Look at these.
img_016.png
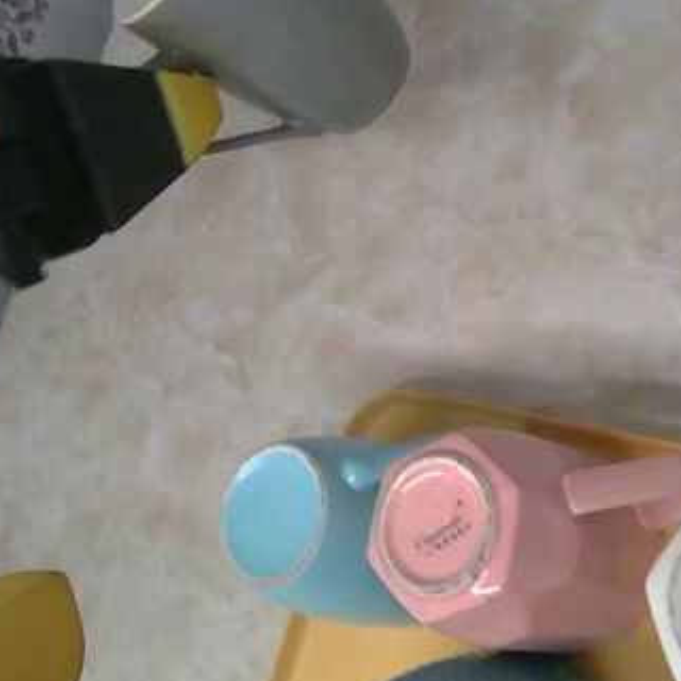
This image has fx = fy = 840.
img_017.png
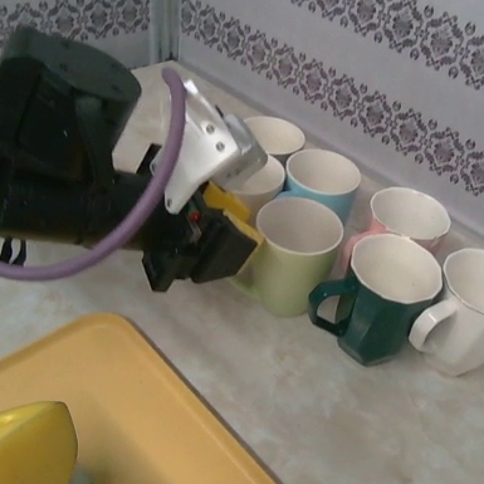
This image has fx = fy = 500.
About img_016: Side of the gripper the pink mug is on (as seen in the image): right
